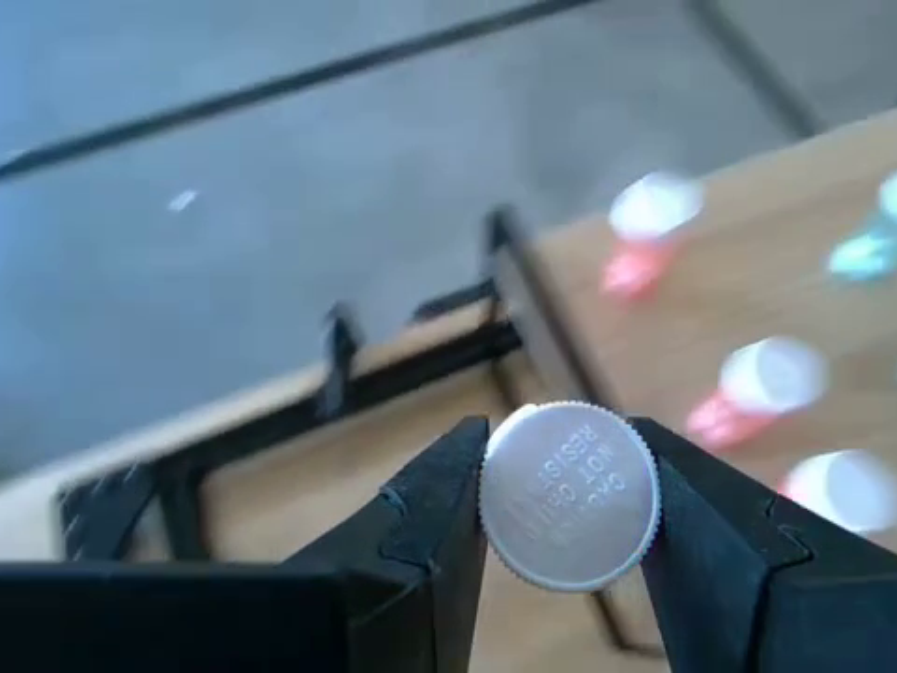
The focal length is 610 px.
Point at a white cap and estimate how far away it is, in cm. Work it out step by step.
Position in the image: (776, 372)
Edge pixels: (773, 337), (773, 414)
Size in the image = 414 − 337 = 77 px
Real size ≈ 2.8 cm
Depth = focal length × real size / size in the image = 610 × 2.8 / 77 = 22.2 cm
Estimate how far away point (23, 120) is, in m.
1.618
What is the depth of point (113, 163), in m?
1.561
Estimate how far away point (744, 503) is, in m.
0.072
